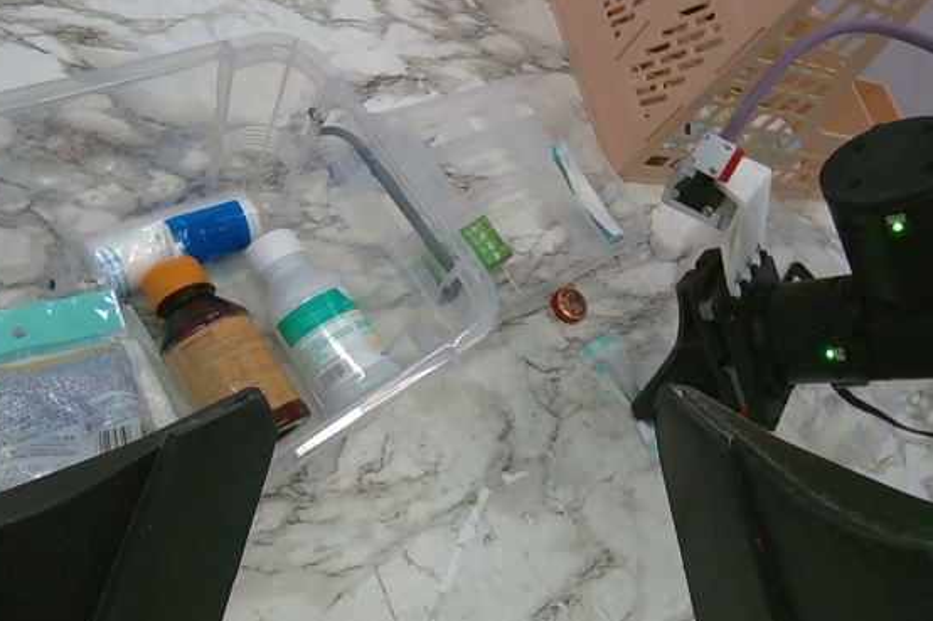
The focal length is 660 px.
As pictured, is the white bottle at (337, 352) to the right or the left of the gripper fingers? -> left
With the gripper fixed, is moving the medicine kit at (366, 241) to the right what it would take to align them? -> Yes
Imagine someone sliding the brown bottle at (216, 352) over to the medicine kit. Right or left, in the image? -> right
To get the medicine kit onto the brown bottle at (216, 352), is the required image direction down or up? -> down
To bring the medicine kit over to the white bottle at (337, 352), does the robot need to move it down or up in the image? -> down
